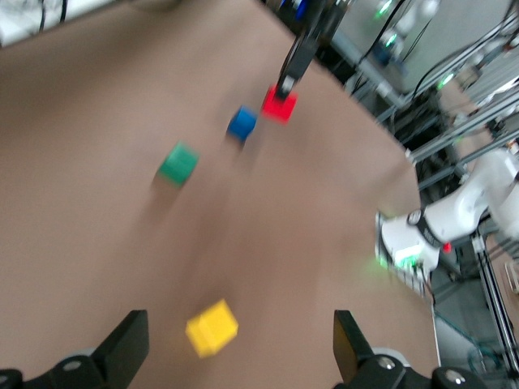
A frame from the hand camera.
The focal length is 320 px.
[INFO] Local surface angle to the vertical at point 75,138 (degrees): 90°
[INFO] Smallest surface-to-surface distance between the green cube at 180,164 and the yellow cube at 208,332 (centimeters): 22.4 centimeters
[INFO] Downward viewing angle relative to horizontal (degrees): 41°
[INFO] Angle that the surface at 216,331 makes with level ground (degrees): 9°
